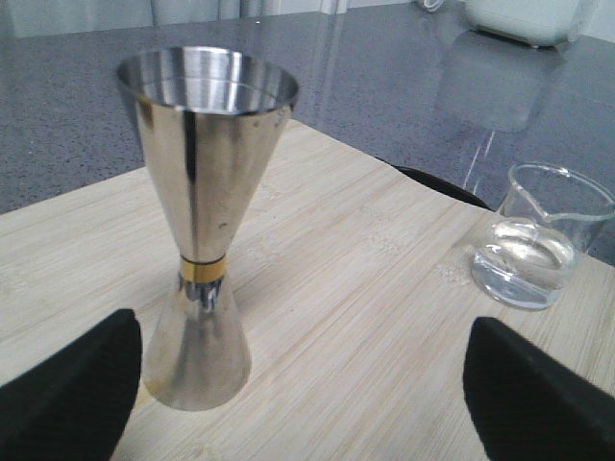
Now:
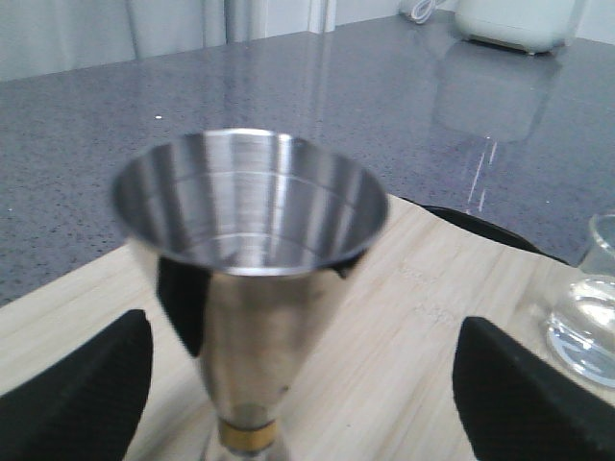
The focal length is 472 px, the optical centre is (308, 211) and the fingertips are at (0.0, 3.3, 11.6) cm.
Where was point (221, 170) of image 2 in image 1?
[193, 76]
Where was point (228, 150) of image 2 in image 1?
[198, 62]
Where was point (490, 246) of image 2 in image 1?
[444, 200]
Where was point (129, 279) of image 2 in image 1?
[129, 197]
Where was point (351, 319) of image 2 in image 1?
[310, 241]
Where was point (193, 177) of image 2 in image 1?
[174, 78]
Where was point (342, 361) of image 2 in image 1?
[296, 269]
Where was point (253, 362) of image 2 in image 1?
[199, 193]
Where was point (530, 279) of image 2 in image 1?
[472, 227]
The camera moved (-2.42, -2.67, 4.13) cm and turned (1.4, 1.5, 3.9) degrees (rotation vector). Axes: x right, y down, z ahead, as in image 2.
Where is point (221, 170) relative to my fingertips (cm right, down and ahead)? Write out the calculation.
Match in image 1: (193, 76)
Lens distortion: small
Corrected for the turn = (193, 76) rotated by (-1.4, -1.5, -3.9) degrees = (172, 96)
Parallax in y = 96 − 170 = -74 px
Pixels from centre = 96 − 211 = -115 px
Depth = (focal length × move down − pixels from centre × move ahead) ÷ parallax = (472 × (-2.67) − (-115) × 4.13) ÷ (-74) = (-1260.24 − (-474.95)) ÷ (-74) = -785.29 ÷ (-74) = 10.6 cm
Right of the camera = (x − centre x) × depth ÷ focal length = (221 − 308) × 10.6 ÷ 472 = -2.0 cm
Down from the camera = (y − centre y) × depth ÷ focal length = (170 − 211) × 10.6 ÷ 472 = -0.9 cm
Offset = (right, down, depth) − fingertips = (-2.0, -0.9, 10.6) − (0.0, 3.3, 11.6) = (-2.0, -4.2, -1.0) cm
Would closing now pinch that exact spot? no
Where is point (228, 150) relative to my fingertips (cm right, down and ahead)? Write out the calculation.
Match in image 1: (198, 62)
Lens distortion: small
Corrected for the turn = (198, 62) rotated by (-1.4, -1.5, -3.9) degrees = (176, 82)
Parallax in y = 82 − 150 = -68 px
Pixels from centre = 82 − 211 = -129 px
Depth = (focal length × move down − pixels from centre × move ahead) ÷ parallax = (472 × (-2.67) − (-129) × 4.13) ÷ (-68) = (-1260.24 − (-532.77)) ÷ (-68) = -727.47 ÷ (-68) = 10.7 cm
Right of the camera = (x − centre x) × depth ÷ focal length = (228 − 308) × 10.7 ÷ 472 = -1.8 cm
Down from the camera = (y − centre y) × depth ÷ focal length = (150 − 211) × 10.7 ÷ 472 = -1.4 cm
Offset = (right, down, depth) − fingertips = (-1.8, -1.4, 10.7) − (0.0, 3.3, 11.6) = (-1.8, -4.7, -0.9) cm
Would closing now pinch that exact spot? no
